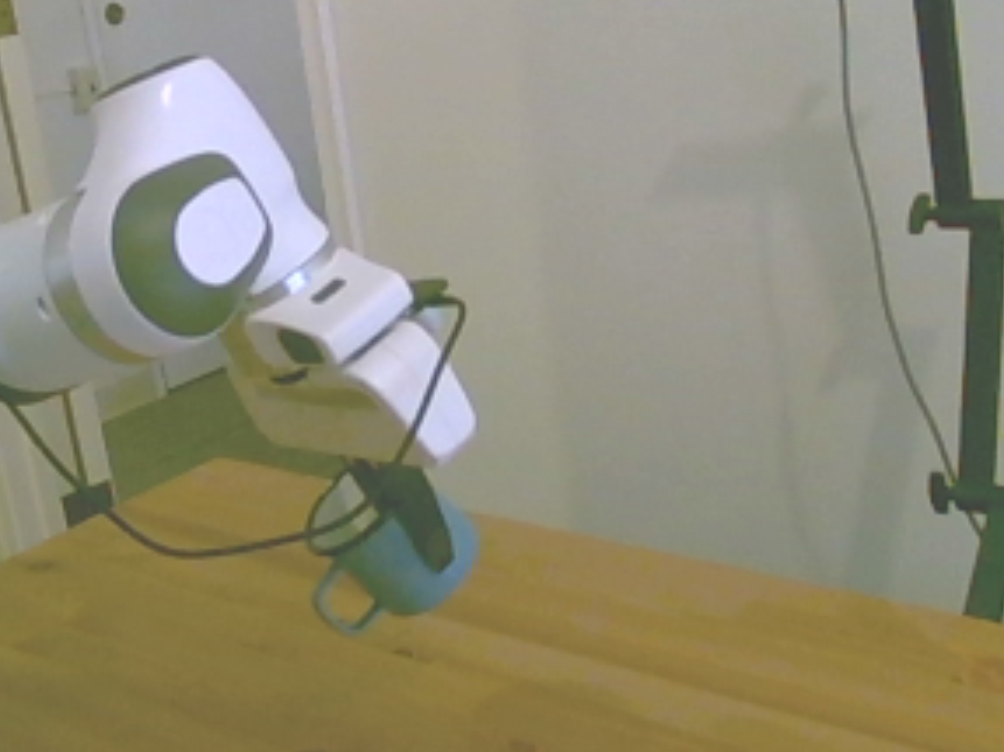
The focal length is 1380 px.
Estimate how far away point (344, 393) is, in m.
0.792
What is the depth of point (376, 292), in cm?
74.7
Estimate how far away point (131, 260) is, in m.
0.662
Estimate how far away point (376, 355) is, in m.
0.740
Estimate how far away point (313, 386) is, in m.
0.818
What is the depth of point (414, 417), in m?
0.738
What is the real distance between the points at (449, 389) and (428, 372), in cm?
1.6
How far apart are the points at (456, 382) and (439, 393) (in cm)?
1.3
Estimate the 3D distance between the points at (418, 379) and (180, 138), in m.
0.179
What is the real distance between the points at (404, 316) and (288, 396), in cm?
12.7
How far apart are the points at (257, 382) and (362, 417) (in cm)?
11.3
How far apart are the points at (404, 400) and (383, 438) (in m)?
0.055
